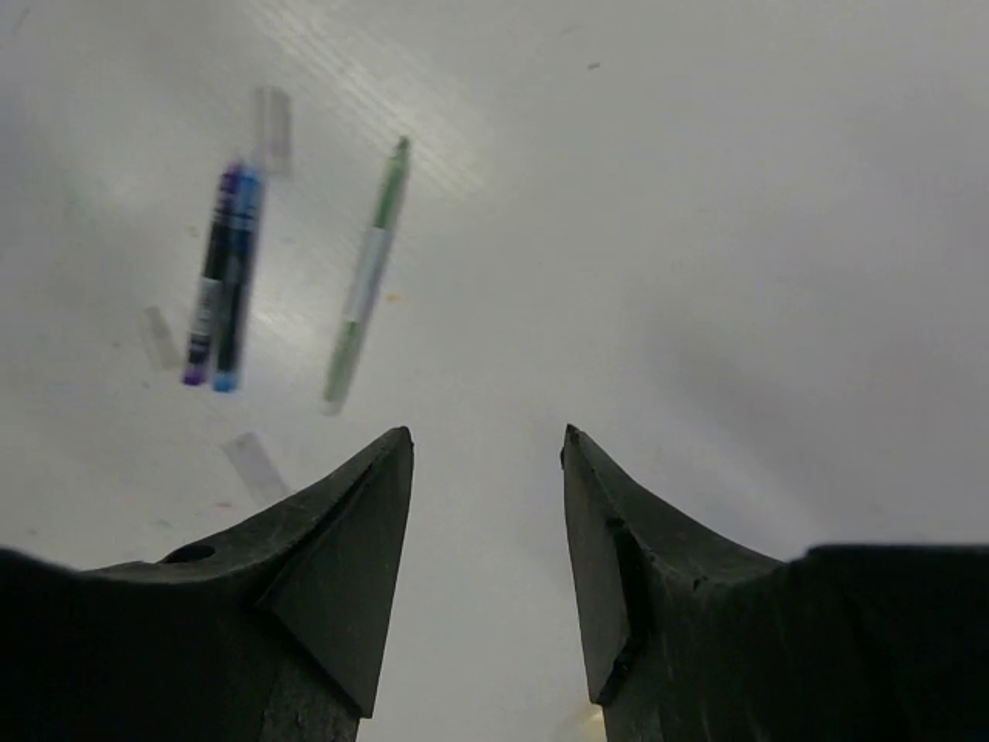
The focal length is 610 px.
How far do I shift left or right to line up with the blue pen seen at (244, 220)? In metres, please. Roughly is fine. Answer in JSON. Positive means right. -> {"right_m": -0.13}
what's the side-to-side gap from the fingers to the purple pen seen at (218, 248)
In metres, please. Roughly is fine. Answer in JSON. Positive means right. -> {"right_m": -0.14}
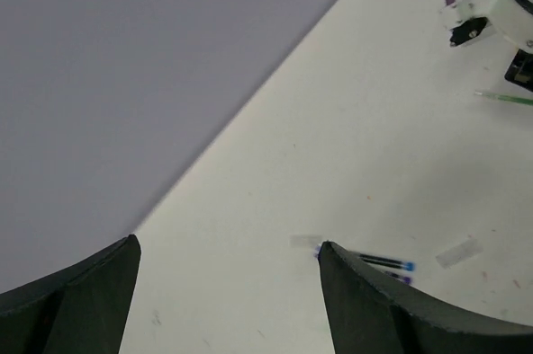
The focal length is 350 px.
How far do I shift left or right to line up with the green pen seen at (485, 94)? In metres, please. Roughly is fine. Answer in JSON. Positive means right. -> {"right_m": 0.30}
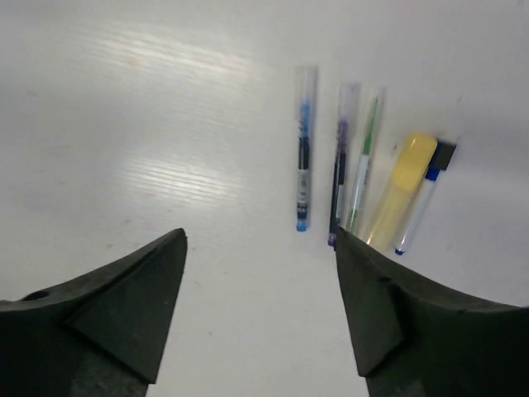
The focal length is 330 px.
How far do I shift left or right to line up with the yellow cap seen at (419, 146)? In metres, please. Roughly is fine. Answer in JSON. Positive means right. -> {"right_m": 0.12}
